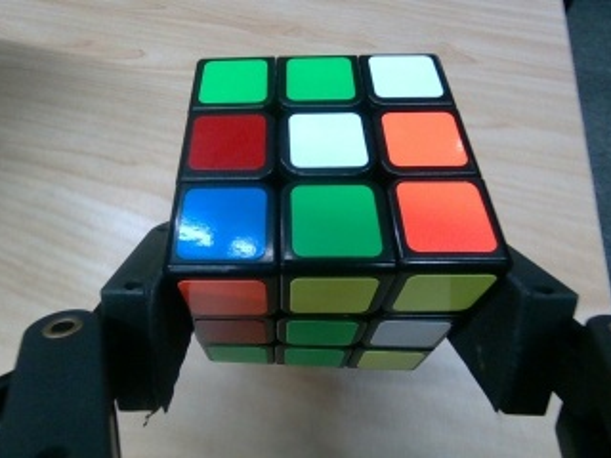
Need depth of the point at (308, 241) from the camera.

6.2 cm.

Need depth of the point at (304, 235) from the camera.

6.2 cm.

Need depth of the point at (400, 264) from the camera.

6.1 cm.

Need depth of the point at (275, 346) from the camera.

8.8 cm.

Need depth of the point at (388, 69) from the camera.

8.1 cm.

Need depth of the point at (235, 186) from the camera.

6.6 cm.

